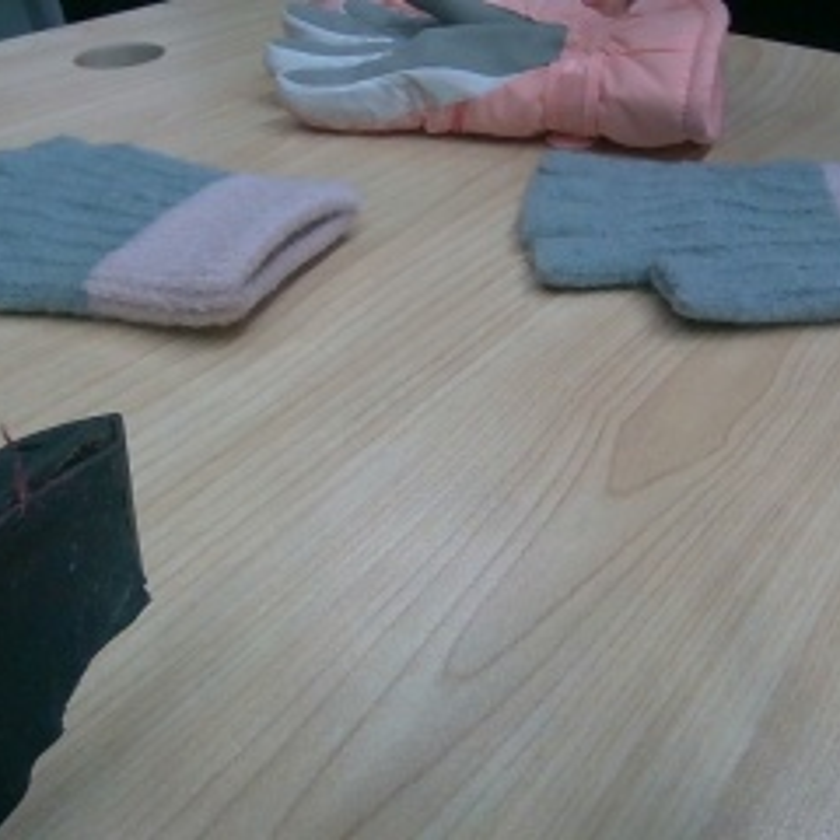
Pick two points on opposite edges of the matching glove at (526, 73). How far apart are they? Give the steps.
Actual size ≈ 18.5 cm
Endpoints: (274, 73), (719, 73)
Size in pixels = 719 - 274 = 445 px
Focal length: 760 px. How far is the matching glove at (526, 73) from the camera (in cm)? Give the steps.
Distance = focal length × actual size / size in pixels = 760 × 18.5 / 445 = 31.6 cm
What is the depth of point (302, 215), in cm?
23.8
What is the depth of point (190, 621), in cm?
14.7
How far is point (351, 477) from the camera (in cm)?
17.6
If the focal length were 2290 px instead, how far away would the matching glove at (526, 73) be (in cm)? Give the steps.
Distance = focal length × actual size / size in pixels = 2290 × 18.5 / 445 = 95.2 cm
